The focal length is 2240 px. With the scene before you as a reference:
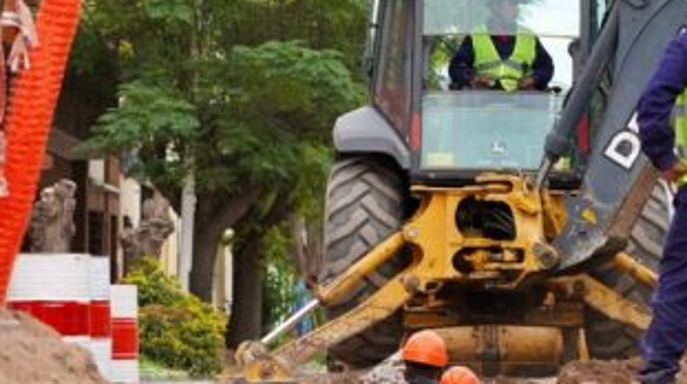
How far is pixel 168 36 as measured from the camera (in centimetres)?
3416

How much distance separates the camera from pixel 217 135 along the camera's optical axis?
33685 mm

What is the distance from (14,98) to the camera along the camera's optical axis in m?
8.99

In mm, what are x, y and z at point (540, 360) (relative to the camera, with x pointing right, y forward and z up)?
(1378, 15661, -1184)

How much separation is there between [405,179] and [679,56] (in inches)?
293

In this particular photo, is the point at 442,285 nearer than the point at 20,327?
No

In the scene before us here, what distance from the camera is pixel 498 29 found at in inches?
611

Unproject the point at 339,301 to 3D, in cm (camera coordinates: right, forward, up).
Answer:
(-3, 1528, -75)

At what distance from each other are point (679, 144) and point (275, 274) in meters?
47.9

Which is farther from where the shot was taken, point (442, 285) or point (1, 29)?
point (442, 285)

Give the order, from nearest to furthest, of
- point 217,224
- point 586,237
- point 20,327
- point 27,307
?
point 20,327 < point 27,307 < point 586,237 < point 217,224

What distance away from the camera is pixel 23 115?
894 centimetres

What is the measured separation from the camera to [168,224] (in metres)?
36.9

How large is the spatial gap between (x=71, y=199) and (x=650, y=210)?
401cm

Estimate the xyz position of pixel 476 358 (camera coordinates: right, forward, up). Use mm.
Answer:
(924, 15580, -1163)

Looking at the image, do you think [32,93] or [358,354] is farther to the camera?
[358,354]

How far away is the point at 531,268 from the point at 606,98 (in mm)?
1257

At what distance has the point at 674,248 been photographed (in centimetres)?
867

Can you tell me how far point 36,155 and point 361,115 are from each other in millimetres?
7023

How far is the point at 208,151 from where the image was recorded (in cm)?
3386

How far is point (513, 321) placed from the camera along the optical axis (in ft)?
51.8

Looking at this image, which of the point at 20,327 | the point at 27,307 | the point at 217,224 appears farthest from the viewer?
the point at 217,224

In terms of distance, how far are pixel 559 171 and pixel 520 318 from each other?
4.37 feet
